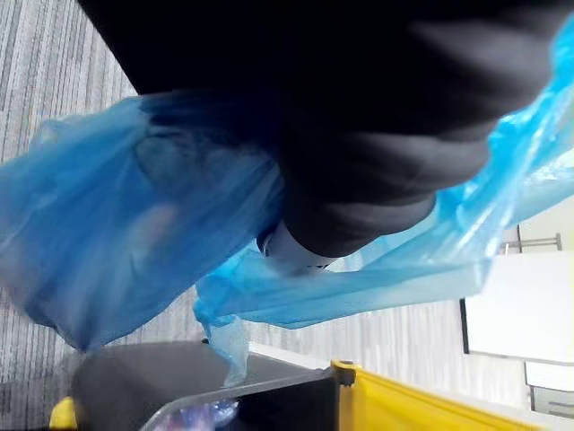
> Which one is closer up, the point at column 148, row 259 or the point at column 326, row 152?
The point at column 326, row 152
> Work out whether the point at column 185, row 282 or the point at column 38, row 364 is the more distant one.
The point at column 38, row 364
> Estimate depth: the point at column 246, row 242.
Roughly 0.116 m
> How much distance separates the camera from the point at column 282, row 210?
Roughly 0.095 m
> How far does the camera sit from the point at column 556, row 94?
Roughly 0.122 m
